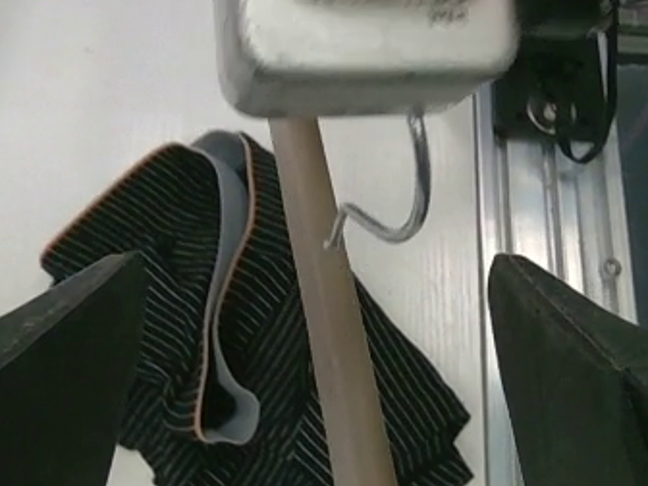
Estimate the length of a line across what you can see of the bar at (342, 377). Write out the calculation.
Actual span ~ 1.5 cm
Opposite edges: (317, 382), (372, 372)
Span in the image = sqrt((372 - 317)**2 + (382 - 372)**2) = 56 px
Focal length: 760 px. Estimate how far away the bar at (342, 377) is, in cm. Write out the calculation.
Depth = focal length * actual span / span in the image = 760 * 1.5 / 56 = 20.4 cm
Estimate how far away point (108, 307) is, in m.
0.129
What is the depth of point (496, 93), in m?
0.459
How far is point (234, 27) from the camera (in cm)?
9.9
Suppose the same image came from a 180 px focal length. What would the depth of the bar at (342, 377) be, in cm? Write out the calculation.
Depth = focal length * actual span / span in the image = 180 * 1.5 / 56 = 4.8 cm
